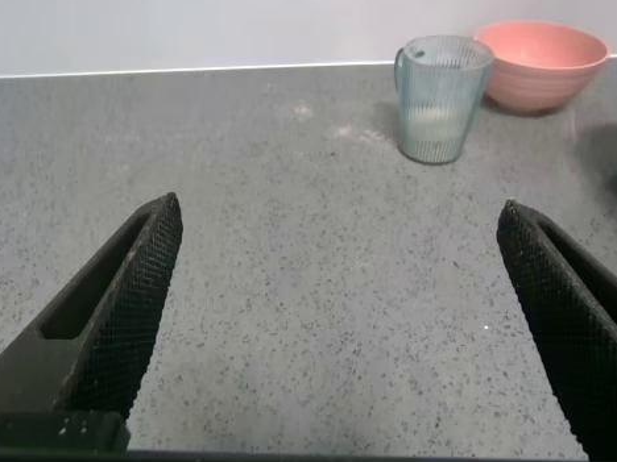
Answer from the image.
Prompt: Quick one: depth of the spot at pixel (199, 312)?
A) 12.8 inches
B) 25.3 inches
C) 6.5 inches
D) 49.9 inches
Response: A) 12.8 inches

Prompt: How far away from the viewer does the spot at pixel (244, 356) sit?
A) 2.6 inches
B) 11.8 inches
C) 25.3 inches
D) 5.5 inches
Response: B) 11.8 inches

Prompt: Give me the range from the camera to the spot at pixel (63, 24).
A) 23.9 inches
B) 50.1 inches
Response: A) 23.9 inches

Prompt: I want to know how far the spot at pixel (214, 328) is from the spot at pixel (63, 24).
A) 21.8 inches
B) 42.4 inches
Response: A) 21.8 inches

Prompt: I'd like the distance from the camera to the spot at pixel (214, 328).
A) 12.4 inches
B) 55.1 inches
C) 26.2 inches
Response: A) 12.4 inches

Prompt: Which is nearer in depth, the spot at pixel (107, 105) or the spot at pixel (551, 315)?
A) the spot at pixel (107, 105)
B) the spot at pixel (551, 315)
Response: B) the spot at pixel (551, 315)

